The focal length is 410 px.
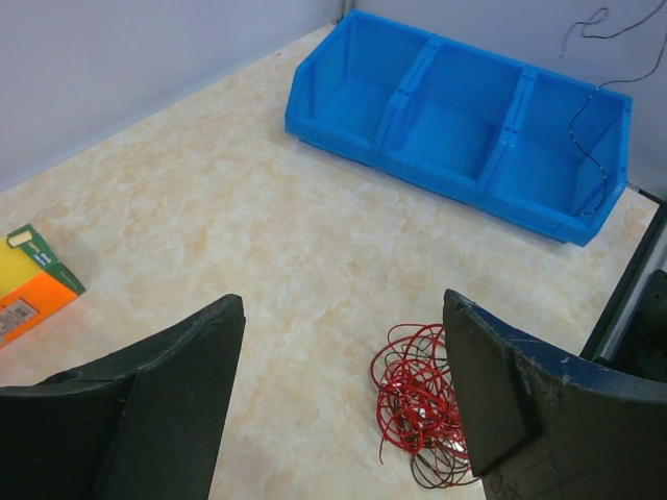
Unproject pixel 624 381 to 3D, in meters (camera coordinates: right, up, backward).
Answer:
(0.051, -0.023, -0.071)

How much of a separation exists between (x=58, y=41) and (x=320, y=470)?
1.971ft

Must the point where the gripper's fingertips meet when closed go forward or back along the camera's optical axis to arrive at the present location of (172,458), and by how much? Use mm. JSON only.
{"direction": "back", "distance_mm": 60}

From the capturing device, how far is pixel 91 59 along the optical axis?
556mm

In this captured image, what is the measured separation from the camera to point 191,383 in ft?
0.33

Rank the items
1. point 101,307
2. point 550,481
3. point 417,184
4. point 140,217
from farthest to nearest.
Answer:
point 417,184 → point 140,217 → point 101,307 → point 550,481

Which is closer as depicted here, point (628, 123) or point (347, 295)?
point (347, 295)

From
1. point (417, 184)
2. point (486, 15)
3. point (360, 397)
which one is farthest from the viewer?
point (486, 15)

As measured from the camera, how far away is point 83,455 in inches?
2.38

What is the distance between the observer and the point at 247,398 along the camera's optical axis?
42.8 cm

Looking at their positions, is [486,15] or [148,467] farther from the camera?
[486,15]

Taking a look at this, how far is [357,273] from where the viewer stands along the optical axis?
524mm

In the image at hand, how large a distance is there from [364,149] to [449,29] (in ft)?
1.24

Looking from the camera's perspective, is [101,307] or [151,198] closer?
[101,307]

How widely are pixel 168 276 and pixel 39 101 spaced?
300mm

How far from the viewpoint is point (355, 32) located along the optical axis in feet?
2.26

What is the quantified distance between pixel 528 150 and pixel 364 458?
0.55m

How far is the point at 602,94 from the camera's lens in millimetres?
599

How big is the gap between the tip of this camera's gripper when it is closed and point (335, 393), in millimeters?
320

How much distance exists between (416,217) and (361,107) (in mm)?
245

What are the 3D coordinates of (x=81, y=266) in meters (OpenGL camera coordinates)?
(-0.317, -0.019, -0.498)

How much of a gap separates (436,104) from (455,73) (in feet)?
0.22

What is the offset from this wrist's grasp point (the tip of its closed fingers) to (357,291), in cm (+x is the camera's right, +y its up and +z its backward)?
(2.3, -3.1, -36.0)

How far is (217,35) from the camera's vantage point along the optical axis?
68.5 cm

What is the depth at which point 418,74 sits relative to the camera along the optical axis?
586 millimetres

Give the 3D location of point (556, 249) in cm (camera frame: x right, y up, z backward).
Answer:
(30.6, 0.2, -57.1)

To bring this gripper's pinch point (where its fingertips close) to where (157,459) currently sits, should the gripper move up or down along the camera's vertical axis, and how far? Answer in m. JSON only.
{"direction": "down", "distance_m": 0.024}
